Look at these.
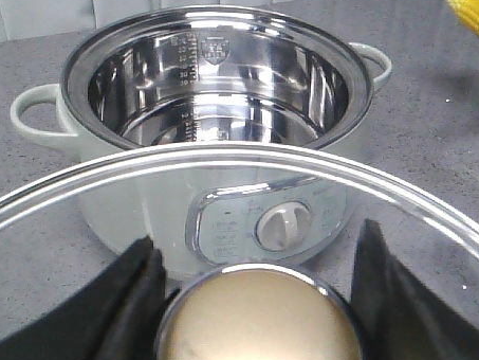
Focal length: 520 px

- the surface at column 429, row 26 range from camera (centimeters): 79.3
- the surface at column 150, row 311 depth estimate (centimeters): 10.4
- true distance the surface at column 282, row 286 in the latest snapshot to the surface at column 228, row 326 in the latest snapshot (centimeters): 1.4
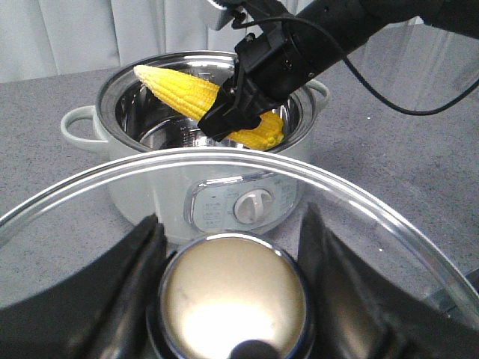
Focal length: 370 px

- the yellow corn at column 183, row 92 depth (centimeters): 37.2
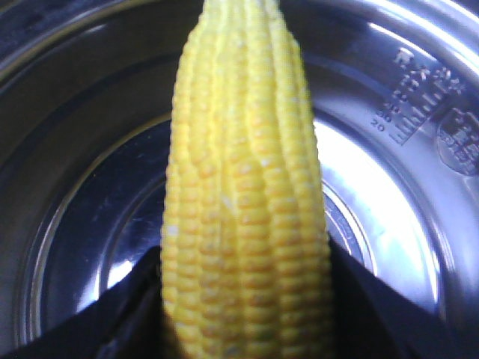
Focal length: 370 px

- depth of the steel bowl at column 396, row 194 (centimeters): 17.1
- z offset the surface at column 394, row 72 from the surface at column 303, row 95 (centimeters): 4.4
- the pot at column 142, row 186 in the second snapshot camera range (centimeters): 34.3
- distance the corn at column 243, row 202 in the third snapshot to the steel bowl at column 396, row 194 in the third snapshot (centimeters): 11.2
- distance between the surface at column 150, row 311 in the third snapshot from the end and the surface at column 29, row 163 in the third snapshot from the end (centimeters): 45.7
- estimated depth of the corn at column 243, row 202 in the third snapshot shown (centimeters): 8.5
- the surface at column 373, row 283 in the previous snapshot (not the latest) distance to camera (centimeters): 8.1
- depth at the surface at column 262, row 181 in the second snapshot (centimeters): 33.5
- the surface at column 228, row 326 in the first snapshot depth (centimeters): 9.8
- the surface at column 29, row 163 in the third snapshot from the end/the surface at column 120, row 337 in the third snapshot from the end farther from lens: surface at column 29, row 163 in the third snapshot from the end
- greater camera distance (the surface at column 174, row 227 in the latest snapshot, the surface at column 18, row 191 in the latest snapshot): surface at column 18, row 191 in the latest snapshot
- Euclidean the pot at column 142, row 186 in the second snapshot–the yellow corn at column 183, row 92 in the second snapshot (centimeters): 10.4
